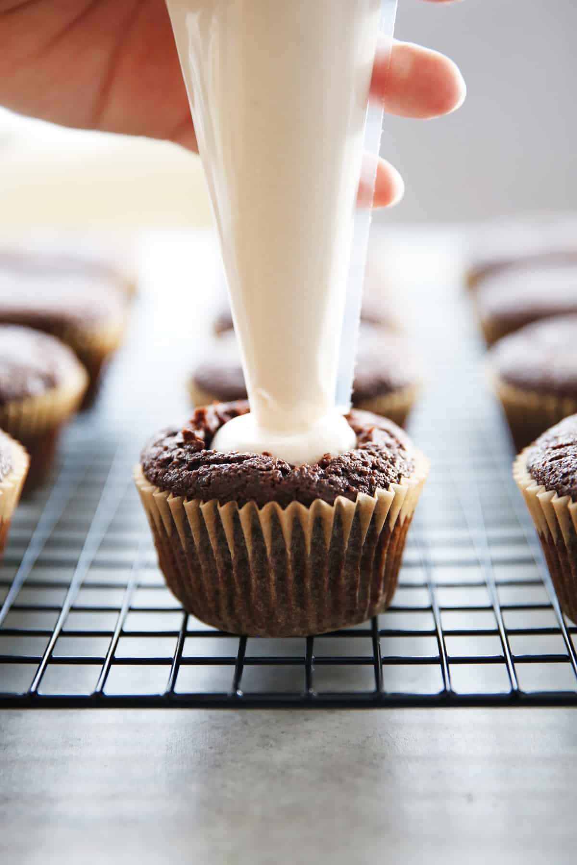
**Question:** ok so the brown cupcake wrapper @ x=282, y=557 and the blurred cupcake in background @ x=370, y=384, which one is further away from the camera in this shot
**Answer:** The blurred cupcake in background, I'd say.

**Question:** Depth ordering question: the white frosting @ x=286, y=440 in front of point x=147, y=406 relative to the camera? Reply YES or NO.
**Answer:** YES

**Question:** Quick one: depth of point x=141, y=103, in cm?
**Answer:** It's 36.6 cm away.

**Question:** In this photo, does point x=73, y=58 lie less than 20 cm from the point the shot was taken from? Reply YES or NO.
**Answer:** NO

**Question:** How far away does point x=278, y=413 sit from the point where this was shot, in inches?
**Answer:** Roughly 12.2 in from the viewpoint.

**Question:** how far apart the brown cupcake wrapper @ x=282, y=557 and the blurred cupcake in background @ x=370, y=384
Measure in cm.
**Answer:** They're about 11.2 cm apart.

